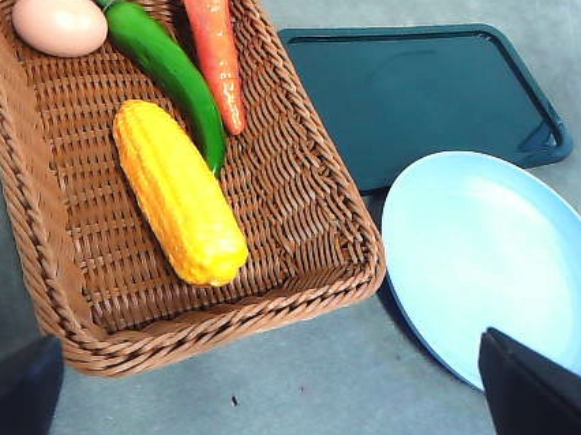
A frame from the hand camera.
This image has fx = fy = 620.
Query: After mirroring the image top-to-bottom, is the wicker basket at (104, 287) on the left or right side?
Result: left
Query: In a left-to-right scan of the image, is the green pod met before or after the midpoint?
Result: before
